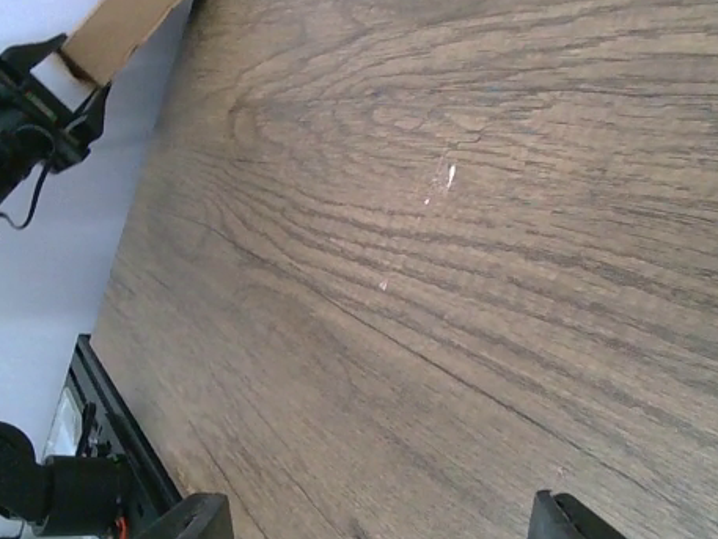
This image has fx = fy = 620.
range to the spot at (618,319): 21 cm
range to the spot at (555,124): 25 cm
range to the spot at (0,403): 73 cm
